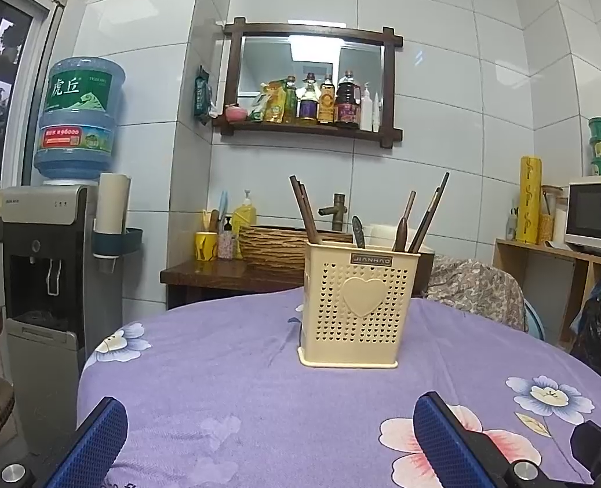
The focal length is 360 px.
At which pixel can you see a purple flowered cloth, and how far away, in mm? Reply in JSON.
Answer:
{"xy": [299, 458], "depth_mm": 245}

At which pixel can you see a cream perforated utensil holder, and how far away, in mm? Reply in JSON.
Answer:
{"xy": [357, 307], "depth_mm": 429}

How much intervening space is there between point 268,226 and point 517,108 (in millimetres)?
1323

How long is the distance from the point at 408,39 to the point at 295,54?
526mm

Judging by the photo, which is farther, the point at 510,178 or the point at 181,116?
the point at 510,178

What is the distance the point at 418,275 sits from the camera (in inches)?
39.05

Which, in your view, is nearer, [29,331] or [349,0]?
[29,331]

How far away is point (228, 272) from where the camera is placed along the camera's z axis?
3.556 feet

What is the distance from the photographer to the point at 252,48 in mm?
1426

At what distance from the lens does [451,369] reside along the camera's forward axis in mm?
446

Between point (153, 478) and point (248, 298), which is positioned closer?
point (153, 478)

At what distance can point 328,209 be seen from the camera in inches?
52.67

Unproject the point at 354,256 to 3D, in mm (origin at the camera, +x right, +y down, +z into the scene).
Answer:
(65, 14, 421)

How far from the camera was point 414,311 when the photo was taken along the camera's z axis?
2.369 ft

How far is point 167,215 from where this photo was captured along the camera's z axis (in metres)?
1.07

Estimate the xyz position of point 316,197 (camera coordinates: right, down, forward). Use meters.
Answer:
(0.068, -0.194, 1.460)

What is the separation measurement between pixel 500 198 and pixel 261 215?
1075 mm

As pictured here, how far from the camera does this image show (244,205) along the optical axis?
1402 mm

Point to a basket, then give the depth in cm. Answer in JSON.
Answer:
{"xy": [276, 249], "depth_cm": 105.2}

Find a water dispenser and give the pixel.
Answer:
(55, 267)

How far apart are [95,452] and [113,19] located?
1484 millimetres
